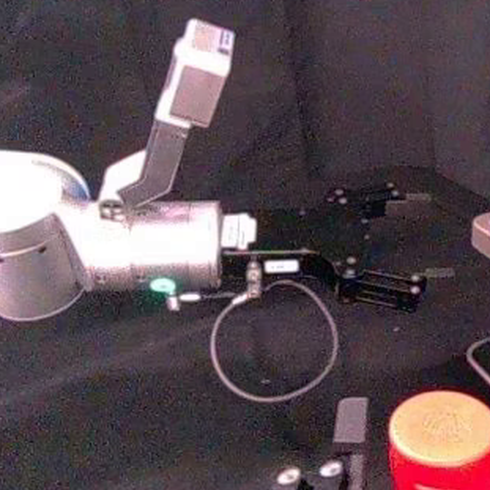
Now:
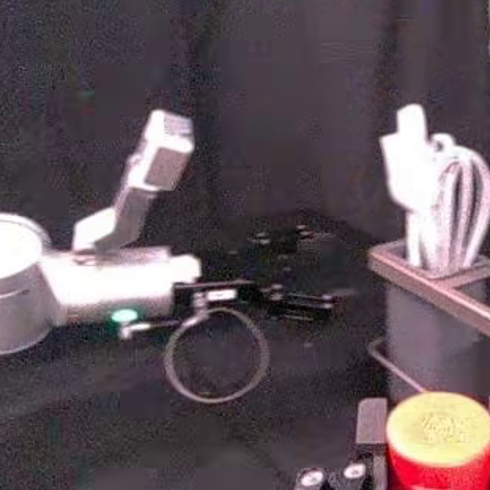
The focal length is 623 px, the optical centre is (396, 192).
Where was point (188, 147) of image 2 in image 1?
[225, 68]
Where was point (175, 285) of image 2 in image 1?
[224, 252]
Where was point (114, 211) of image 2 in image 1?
[144, 154]
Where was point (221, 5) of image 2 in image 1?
out of view
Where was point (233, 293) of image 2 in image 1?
[296, 265]
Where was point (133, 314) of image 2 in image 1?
[170, 283]
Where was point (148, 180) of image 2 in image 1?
[174, 111]
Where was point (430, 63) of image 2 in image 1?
out of view
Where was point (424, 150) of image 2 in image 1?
out of view
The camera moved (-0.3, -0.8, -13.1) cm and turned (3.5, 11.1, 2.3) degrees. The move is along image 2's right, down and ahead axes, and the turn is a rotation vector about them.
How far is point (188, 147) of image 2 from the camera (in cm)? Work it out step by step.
Match in image 1: (225, 68)
Lens distortion: small
With the camera's turn undone = (225, 68) rotated by (-3.5, -11.1, -2.3) degrees = (84, 109)
Parallax in x = 84 - 188 = -104 px
Pixels from centre = 84 - 396 = -312 px
Depth = (focal length * move right - pixels from centre * move ahead) / parallax = (623 * (-0.3) - (-312) * (-13.1)) / (-104) = (-186.9 - 4087.2) / (-104) = -4274.1 / (-104) = 41.1 cm
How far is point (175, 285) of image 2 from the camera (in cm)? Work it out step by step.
Match in image 1: (224, 252)
Lens distortion: small
With the camera's turn undone = (224, 252) rotated by (-3.5, -11.1, -2.3) degrees = (86, 307)
Parallax in x = 86 - 175 = -89 px
Pixels from centre = 86 - 396 = -310 px
Depth = (focal length * move right - pixels from centre * move ahead) / parallax = (623 * (-0.3) - (-310) * (-13.1)) / (-89) = (-186.9 - 4061) / (-89) = -4247.9 / (-89) = 47.7 cm
